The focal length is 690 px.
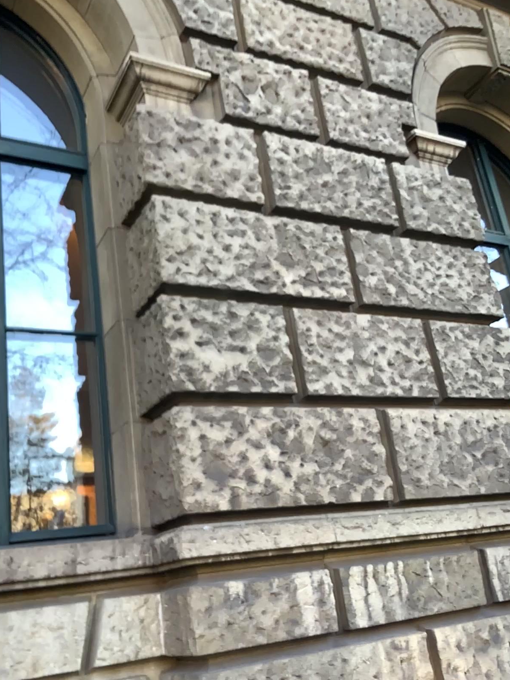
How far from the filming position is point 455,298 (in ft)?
12.8

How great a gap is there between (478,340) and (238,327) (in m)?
1.51

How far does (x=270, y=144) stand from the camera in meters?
3.68

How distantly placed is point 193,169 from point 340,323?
3.42 feet

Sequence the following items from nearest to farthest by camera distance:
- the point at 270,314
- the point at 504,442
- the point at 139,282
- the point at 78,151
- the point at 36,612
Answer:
the point at 36,612 < the point at 139,282 < the point at 270,314 < the point at 504,442 < the point at 78,151

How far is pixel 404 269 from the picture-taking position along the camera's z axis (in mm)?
3800

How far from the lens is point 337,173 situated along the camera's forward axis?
12.6 ft

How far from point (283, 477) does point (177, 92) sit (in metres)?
2.00

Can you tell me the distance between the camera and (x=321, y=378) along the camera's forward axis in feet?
10.6

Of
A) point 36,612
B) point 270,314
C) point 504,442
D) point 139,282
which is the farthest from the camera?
point 504,442

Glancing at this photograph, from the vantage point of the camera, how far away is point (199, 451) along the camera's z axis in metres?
2.79

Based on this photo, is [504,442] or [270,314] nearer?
[270,314]

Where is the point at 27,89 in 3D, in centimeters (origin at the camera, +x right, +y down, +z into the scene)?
(-135, -148, 408)

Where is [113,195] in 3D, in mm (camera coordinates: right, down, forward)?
(-712, -724, 3455)

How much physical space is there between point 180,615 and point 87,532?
0.64m

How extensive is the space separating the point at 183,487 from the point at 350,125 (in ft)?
7.91

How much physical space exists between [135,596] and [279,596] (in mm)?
583

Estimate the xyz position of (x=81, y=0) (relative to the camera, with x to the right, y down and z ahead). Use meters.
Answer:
(-0.94, -1.84, 3.75)

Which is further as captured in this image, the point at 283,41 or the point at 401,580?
the point at 283,41

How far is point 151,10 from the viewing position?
3.67 meters

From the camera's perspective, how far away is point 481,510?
3.42 meters

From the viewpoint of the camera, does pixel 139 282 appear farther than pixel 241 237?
No

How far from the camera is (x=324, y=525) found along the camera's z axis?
9.60 feet
